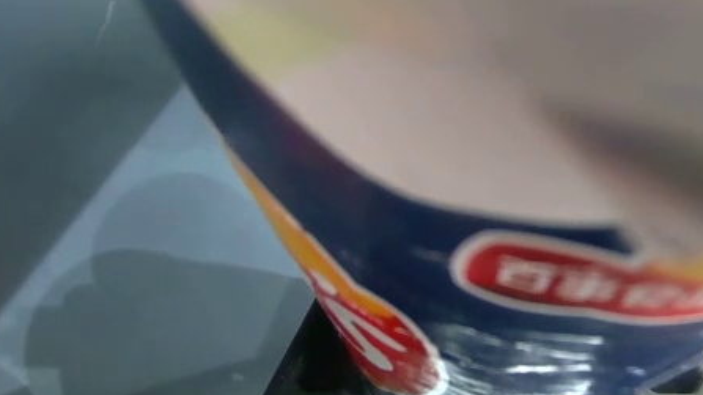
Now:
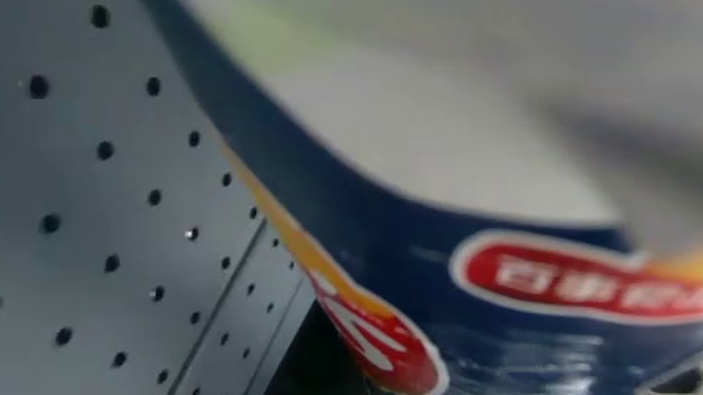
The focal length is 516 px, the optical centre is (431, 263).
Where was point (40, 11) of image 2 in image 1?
out of view
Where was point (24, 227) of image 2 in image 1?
out of view
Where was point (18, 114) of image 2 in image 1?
out of view
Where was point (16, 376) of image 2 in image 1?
out of view
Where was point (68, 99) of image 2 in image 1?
out of view
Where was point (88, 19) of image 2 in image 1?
out of view
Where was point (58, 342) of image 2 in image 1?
out of view
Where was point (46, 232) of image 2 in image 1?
out of view
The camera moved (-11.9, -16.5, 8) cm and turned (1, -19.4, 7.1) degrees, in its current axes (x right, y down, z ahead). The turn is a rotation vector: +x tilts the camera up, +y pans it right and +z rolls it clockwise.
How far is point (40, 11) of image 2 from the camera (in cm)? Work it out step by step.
Match in image 1: out of view, so can't triangulate
Depth ≈ 11.7 cm
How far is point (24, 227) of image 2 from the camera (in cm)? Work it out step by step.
Match in image 1: out of view, so can't triangulate
Depth ≈ 12.5 cm
